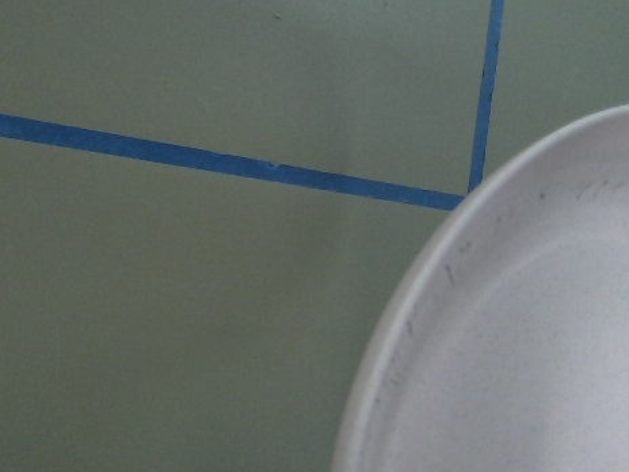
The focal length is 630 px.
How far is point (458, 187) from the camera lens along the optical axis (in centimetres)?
38.7

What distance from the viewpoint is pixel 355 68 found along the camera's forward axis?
34.9 cm

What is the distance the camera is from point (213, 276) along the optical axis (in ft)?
1.045

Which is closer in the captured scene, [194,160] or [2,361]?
[2,361]

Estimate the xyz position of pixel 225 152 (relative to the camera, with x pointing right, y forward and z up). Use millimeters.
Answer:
(-45, 317, 42)

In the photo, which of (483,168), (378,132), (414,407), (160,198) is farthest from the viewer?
(483,168)

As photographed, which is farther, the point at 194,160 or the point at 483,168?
the point at 483,168

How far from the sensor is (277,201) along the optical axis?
0.332m

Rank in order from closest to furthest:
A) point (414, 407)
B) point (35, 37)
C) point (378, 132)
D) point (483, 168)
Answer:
1. point (414, 407)
2. point (35, 37)
3. point (378, 132)
4. point (483, 168)

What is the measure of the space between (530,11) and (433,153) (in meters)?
0.119

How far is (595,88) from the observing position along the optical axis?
43.4 cm

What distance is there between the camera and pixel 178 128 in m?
0.305

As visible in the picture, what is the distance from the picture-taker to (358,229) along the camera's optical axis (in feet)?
1.168

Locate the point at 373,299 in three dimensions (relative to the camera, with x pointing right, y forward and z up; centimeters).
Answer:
(3.4, 36.4, -3.6)

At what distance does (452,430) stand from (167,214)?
0.176 metres

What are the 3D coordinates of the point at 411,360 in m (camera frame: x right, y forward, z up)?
(0.027, 0.181, -0.035)

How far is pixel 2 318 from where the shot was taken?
0.899 feet

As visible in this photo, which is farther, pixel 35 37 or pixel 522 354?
pixel 35 37

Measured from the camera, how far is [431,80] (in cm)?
37.2

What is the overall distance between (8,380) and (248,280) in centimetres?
12.2

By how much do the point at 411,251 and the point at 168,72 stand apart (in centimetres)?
17.1

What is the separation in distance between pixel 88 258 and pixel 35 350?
0.047m

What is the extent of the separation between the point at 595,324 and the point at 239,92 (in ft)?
0.645
